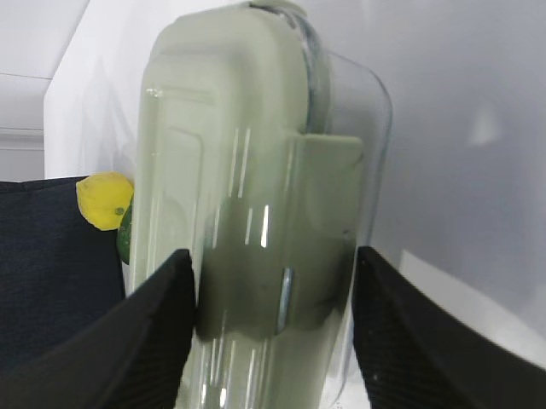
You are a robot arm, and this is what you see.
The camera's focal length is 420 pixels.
- Camera-wise, the point at (70, 189) or the point at (448, 89), which is closer? Format: JSON
- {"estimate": "point at (448, 89)"}
- Camera-wise, the point at (270, 388) or the point at (149, 360), which is closer? Format: JSON
- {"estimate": "point at (149, 360)"}
- Camera-wise, the point at (174, 239) or the point at (22, 33), which is closer? Format: JSON
- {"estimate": "point at (174, 239)"}
- How far away does the point at (391, 256) sit from the point where this was shot in cm? Format: JSON
- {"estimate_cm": 14.3}
- How far is it from the point at (70, 189) over to the point at (448, 89) in cm? Format: JSON
- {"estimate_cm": 39.5}
- Can you measure the point at (391, 256) to the point at (270, 388) in cm? Format: JSON
- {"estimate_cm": 6.2}
